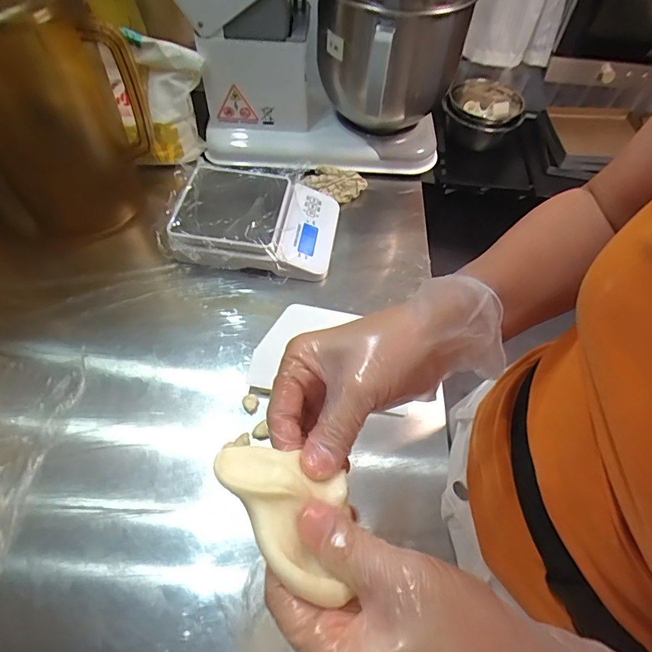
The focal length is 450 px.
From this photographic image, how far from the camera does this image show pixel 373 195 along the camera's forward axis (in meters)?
0.777

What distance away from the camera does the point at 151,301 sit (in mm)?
619

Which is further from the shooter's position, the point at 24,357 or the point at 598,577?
the point at 24,357

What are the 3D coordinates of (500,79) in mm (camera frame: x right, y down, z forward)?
(613, -866, 1567)

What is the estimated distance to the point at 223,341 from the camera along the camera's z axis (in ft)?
1.903

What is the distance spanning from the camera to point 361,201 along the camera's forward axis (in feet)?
2.481

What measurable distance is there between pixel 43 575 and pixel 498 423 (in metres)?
0.449

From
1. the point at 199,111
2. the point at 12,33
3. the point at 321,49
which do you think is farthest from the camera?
the point at 199,111

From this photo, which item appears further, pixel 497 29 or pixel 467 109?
pixel 467 109

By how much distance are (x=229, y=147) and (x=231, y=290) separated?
32.8cm

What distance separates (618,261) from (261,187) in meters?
0.556

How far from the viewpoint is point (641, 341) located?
20.1cm

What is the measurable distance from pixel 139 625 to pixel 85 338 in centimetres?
33.0

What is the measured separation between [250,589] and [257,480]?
287mm

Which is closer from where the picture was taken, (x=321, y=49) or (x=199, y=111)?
(x=321, y=49)

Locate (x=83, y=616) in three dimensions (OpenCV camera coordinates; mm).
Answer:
(-224, 269, 413)

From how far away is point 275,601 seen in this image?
0.189 meters

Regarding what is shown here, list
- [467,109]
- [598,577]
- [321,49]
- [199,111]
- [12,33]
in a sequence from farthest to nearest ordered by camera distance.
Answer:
[467,109]
[199,111]
[321,49]
[12,33]
[598,577]

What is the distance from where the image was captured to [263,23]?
2.075 feet

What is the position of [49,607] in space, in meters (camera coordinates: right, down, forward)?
(-0.257, 0.261, 0.414)

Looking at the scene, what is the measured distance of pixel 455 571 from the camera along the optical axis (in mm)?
189

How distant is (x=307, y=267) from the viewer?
62.7 centimetres

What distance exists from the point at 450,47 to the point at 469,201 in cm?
110.2
